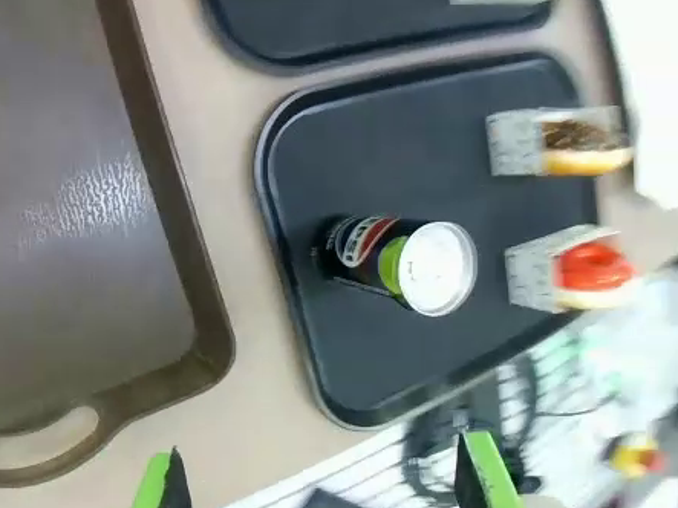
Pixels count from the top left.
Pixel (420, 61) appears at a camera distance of 0.416 m.
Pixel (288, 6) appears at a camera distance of 0.362 m.
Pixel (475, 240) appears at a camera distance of 0.462 m.
